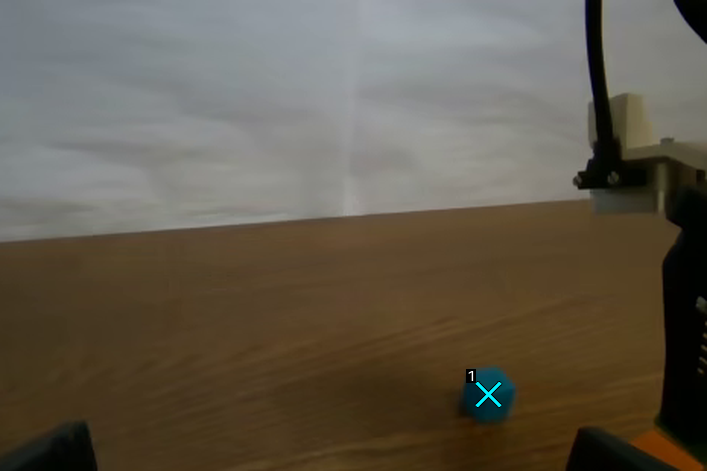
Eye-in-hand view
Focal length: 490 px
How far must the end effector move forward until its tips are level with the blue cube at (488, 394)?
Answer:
approximately 21.1 centimeters
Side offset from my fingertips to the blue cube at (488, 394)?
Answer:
10.3 centimeters right
